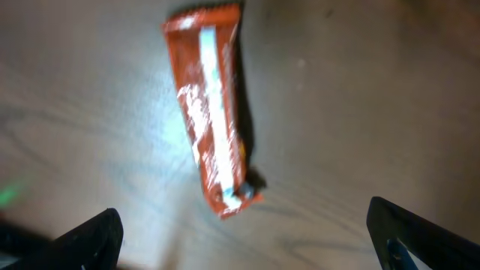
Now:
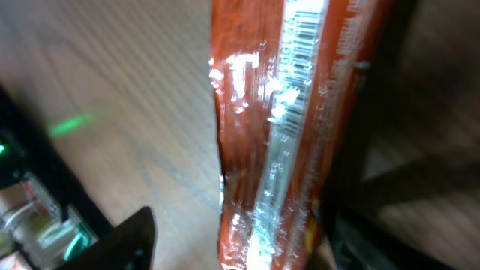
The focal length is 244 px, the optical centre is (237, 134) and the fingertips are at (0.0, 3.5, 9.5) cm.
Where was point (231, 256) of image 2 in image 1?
[211, 185]
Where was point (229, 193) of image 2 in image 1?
[199, 151]
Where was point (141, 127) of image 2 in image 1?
[119, 150]
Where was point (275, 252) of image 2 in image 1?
[232, 166]
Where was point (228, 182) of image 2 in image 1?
[197, 145]
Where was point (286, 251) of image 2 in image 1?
[233, 161]
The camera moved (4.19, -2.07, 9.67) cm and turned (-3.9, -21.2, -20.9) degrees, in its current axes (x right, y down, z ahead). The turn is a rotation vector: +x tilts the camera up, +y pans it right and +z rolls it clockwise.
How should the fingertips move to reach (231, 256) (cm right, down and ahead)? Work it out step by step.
Same point in image 1: (211, 185)
Lens distortion: small
With the camera's turn undone = (211, 185) rotated by (3.9, 21.2, 20.9) degrees = (287, 173)
Shift in y = 173 − 256 = -83 px
Pixels from centre = 173 − 134 = 39 px
Depth = (focal length × move down − pixels from centre × move ahead) / shift = (244 × (-2.07) − 39 × 9.67) / (-83) = (-505.08 − 377.13) / (-83) = -882.21 / (-83) = 10.6 cm
Right of the camera = (x − centre x) × depth / focal length = (231 − 237) × 10.6 / 244 = -0.3 cm
Down from the camera = (y − centre y) × depth / focal length = (256 − 134) × 10.6 / 244 = 5.3 cm
From the fingertips = (right, down, depth) − fingertips = (-0.3, 5.3, 10.6) − (0.0, 3.5, 9.5) = (-0.3, 1.8, 1.1) cm
If I closed now, would that point be between the fingertips? no
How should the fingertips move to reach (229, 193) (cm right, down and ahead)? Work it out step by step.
Same point in image 1: (199, 151)
Lens distortion: small
With the camera's turn undone = (199, 151) rotated by (3.9, 21.2, 20.9) degrees = (288, 136)
Shift in x = 288 − 229 = 59 px
Pixels from centre = 288 − 237 = 51 px
Depth = (focal length × move right − pixels from centre × move ahead) / shift = (244 × 4.19 − 51 × 9.67) / 59 = (1022.36 − 493.17) / 59 = 529.19 / 59 = 9.0 cm
Right of the camera = (x − centre x) × depth / focal length = (229 − 237) × 9.0 / 244 = -0.3 cm
Down from the camera = (y − centre y) × depth / focal length = (193 − 134) × 9.0 / 244 = 2.2 cm
From the fingertips = (right, down, depth) − fingertips = (-0.3, 2.2, 9.0) − (0.0, 3.5, 9.5) = (-0.3, -1.3, -0.5) cm
If I closed now, would that point be between the fingertips? maybe
